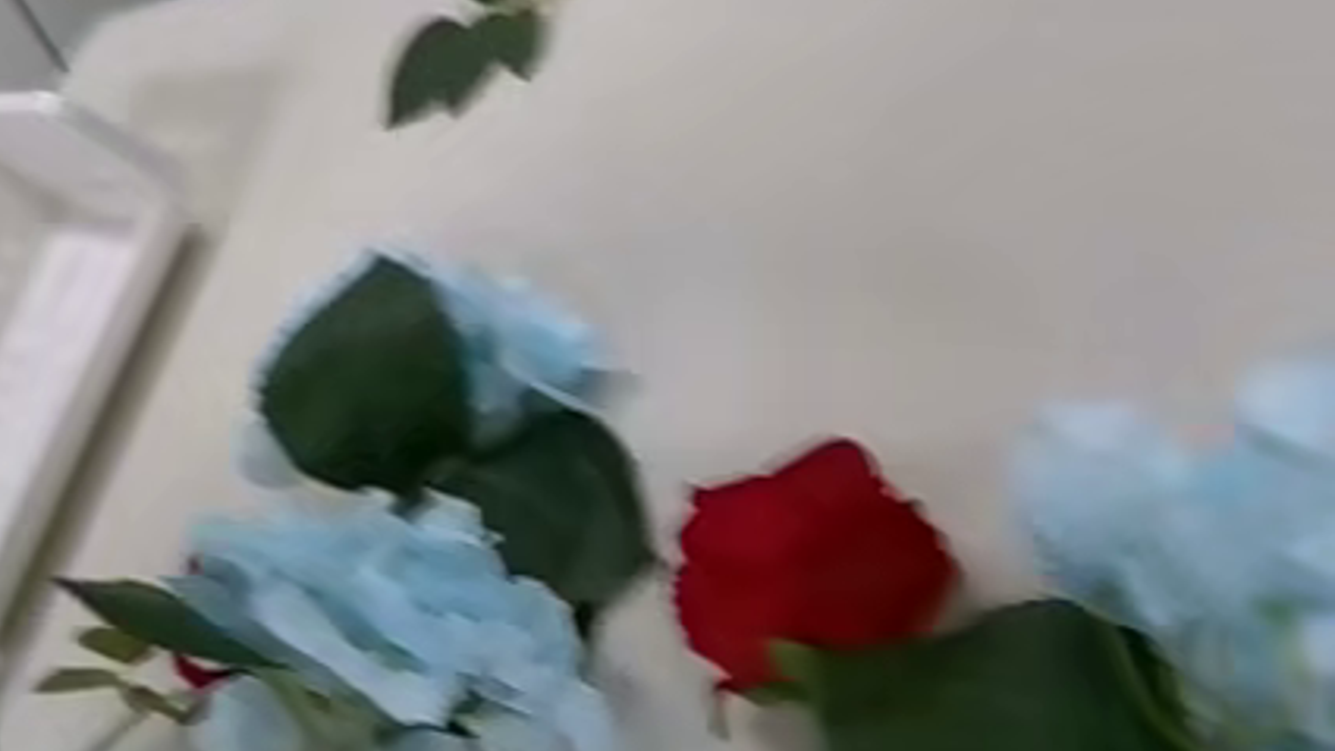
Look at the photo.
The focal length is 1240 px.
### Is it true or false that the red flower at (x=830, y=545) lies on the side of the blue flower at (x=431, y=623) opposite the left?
true

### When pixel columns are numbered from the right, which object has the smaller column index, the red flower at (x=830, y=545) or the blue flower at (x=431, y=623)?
the red flower

